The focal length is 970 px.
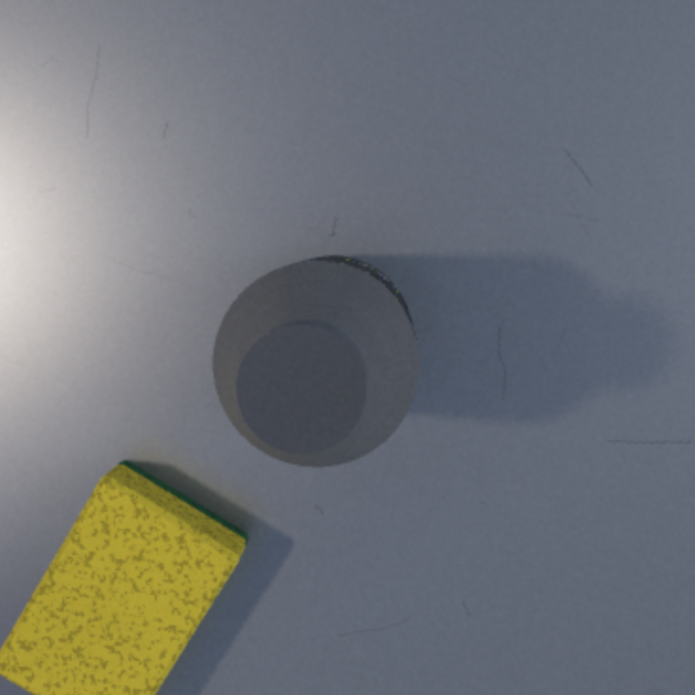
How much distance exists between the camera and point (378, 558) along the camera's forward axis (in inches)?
14.39

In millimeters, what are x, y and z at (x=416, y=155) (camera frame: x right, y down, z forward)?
(24, -68, 348)

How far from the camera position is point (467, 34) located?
0.343 metres

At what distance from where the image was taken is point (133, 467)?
1.184 feet

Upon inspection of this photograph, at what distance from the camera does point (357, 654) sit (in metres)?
0.370

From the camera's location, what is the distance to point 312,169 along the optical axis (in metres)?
0.351

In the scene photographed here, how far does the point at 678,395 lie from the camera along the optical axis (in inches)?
13.93

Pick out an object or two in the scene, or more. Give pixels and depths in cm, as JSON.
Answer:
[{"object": "bottle", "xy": [316, 363], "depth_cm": 22.1}, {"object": "sponge", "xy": [119, 601], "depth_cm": 34.3}]

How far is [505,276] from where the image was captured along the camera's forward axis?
352 mm

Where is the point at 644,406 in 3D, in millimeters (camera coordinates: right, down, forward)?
(108, 22, 355)

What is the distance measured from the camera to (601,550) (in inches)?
14.23
